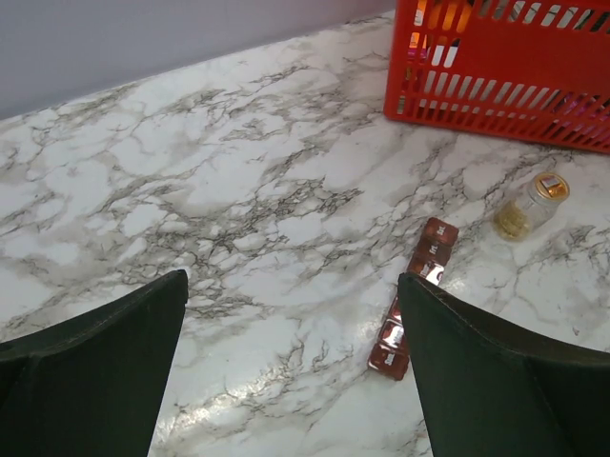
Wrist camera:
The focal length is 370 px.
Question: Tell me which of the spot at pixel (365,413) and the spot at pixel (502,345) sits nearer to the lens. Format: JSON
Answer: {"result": "spot at pixel (502,345)"}

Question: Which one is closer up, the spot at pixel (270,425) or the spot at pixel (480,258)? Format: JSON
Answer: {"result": "spot at pixel (270,425)"}

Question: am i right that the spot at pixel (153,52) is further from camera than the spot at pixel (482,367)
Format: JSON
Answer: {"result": true}

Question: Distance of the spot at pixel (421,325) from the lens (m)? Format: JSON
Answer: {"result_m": 0.119}

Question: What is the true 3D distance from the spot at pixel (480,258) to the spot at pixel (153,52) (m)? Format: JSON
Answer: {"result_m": 0.566}

